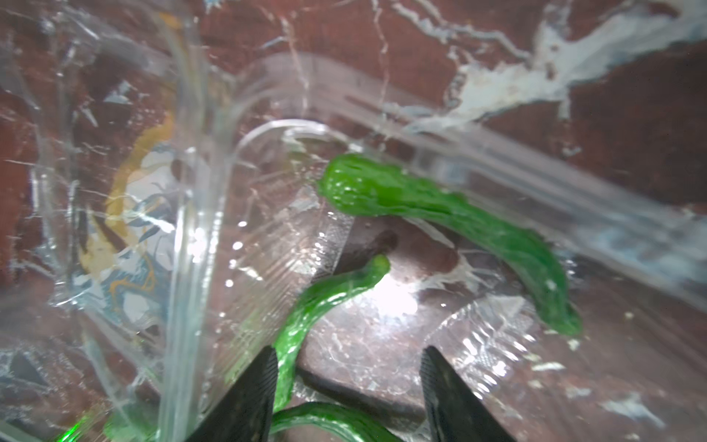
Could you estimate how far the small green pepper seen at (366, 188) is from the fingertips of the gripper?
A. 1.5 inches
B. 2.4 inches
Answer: B.
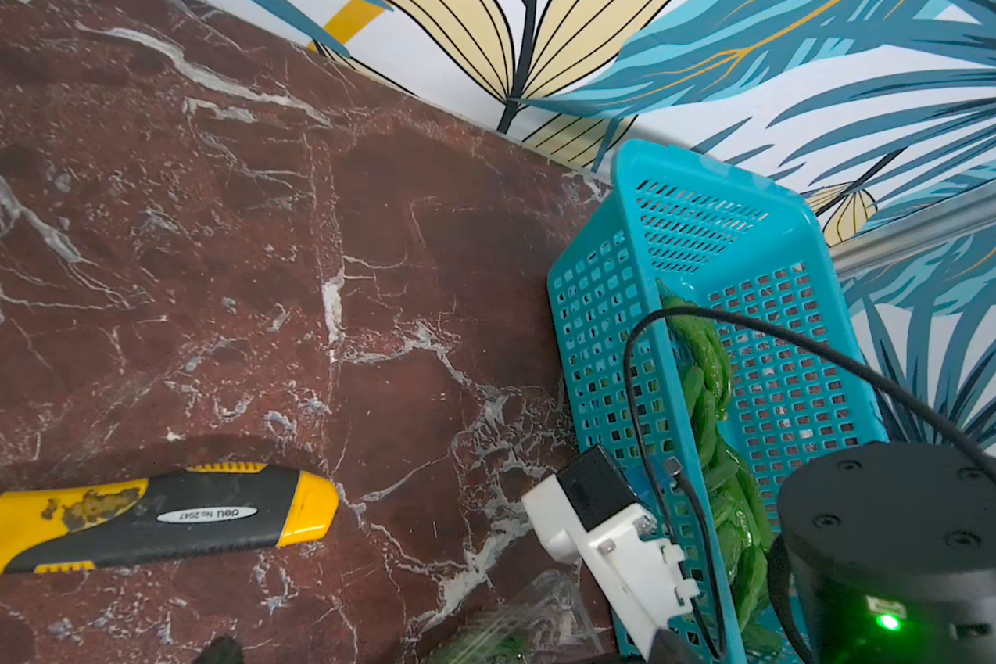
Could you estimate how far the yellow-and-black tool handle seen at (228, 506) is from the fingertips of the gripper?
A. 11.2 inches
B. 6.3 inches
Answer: B.
